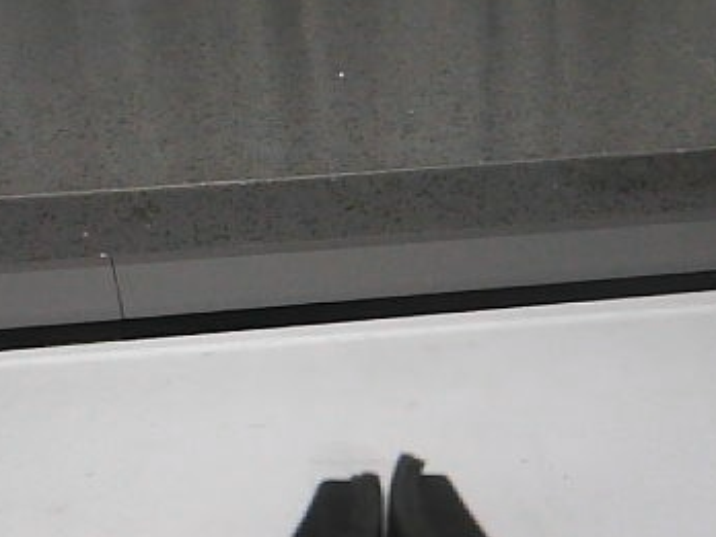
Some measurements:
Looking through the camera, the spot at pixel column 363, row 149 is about 57.4 cm away.
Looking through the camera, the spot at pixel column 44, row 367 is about 56.7 cm away.
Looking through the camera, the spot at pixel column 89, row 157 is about 58.0 cm away.
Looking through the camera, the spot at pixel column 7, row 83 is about 69.3 cm away.
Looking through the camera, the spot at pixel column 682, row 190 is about 56.2 cm away.
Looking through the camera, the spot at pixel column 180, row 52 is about 73.9 cm away.
